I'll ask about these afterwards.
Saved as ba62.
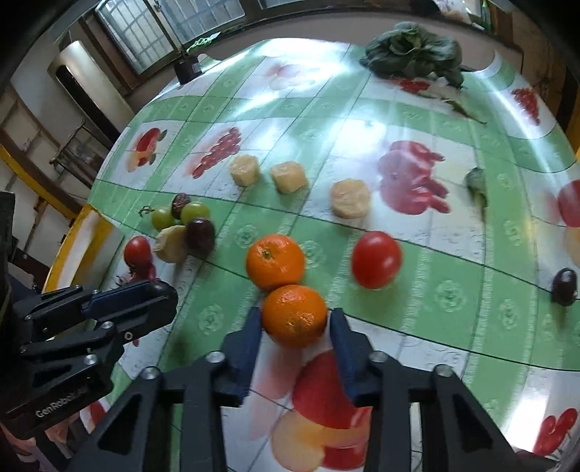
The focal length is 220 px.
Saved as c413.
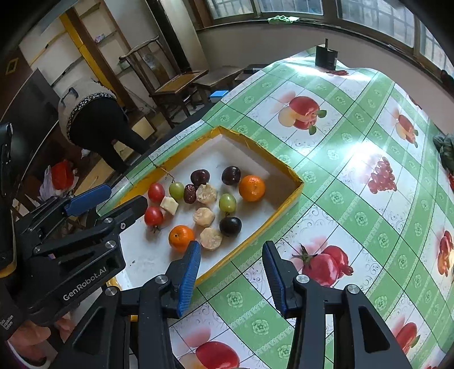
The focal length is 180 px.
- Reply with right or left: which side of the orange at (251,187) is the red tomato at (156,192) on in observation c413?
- left
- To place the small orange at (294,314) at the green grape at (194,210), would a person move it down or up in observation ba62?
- up
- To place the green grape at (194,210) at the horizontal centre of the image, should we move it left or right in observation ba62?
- right
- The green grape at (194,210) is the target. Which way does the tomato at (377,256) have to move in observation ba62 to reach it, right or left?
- left
